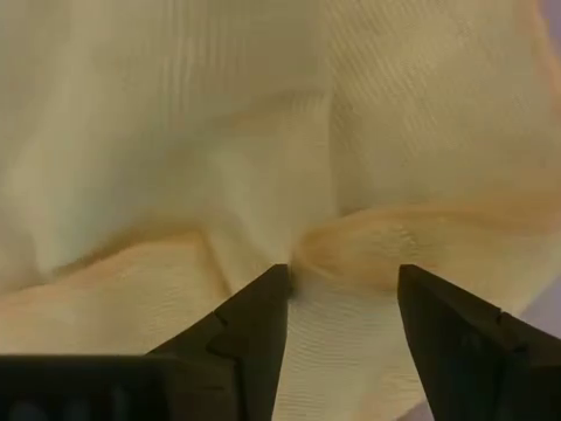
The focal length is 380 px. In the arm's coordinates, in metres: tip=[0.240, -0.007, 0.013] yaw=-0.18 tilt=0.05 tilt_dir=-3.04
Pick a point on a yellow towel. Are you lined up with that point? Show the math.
Yellow towel: pixel (185, 142)
Going straight down, the gripper lands at: (343, 254)
Gap right in the image ≈ -0.049 m
Gap up in the image ≈ 0.035 m
Image right, in the arm's axes = (cos(yaw), sin(yaw)) = (cos(-0.18), sin(-0.18)) = (0.984, -0.179)
Image up, in the arm's axes = (-sin(yaw), cos(yaw)) = (0.179, 0.984)
Move = gap right · image right + gap up · image up = -0.049 · (0.984, -0.179) + 0.035 · (0.179, 0.984) = (-0.042, 0.043) m
Goal = tip + move = (0.240, -0.007) + (-0.042, 0.043) = (0.198, 0.036) m
Length of the move = √((-0.042)² + 0.043²) = 0.060 m
Lined up (within 0.02 m)? 0.060 ≥ 0.02, so no
